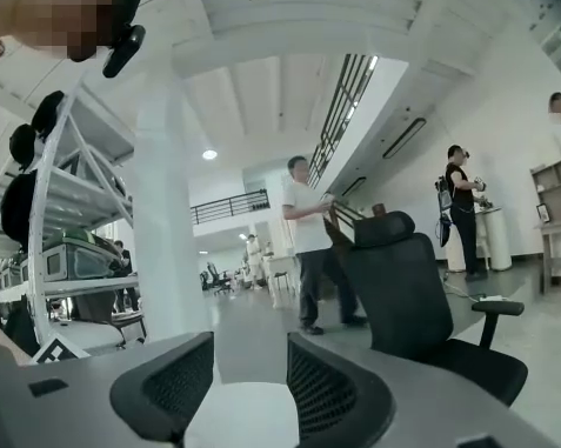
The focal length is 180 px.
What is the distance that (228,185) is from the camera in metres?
5.913

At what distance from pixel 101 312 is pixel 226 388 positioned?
3.841ft

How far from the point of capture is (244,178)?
20.015 feet

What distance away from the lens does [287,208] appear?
1.490 metres

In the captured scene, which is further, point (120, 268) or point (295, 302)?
point (295, 302)

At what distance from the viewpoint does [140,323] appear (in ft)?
3.518

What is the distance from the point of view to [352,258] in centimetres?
84.6

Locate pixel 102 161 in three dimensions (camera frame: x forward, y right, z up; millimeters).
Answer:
(590, -826, 337)

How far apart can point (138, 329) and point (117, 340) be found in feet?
2.942

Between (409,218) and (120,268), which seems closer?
(120,268)

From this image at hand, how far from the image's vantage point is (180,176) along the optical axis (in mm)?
884

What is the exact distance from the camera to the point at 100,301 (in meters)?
0.762

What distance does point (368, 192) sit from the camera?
4.447 m

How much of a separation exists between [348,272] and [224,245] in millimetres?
4992

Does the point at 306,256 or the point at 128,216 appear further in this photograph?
the point at 306,256

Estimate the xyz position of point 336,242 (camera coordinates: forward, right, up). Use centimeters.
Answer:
(379.5, 121.5, -38.7)

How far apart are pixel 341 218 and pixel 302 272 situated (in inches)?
122.78

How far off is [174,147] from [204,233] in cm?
487.4

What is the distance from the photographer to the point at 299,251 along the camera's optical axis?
1.477 m

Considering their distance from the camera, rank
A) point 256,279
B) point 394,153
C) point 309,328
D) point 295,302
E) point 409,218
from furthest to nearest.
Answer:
point 256,279 → point 394,153 → point 295,302 → point 309,328 → point 409,218

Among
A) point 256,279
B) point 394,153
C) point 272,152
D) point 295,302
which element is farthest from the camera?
point 272,152

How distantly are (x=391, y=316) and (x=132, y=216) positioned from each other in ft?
4.318

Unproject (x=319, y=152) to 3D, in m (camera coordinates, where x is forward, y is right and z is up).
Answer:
(4.791, 1.075, 1.948)
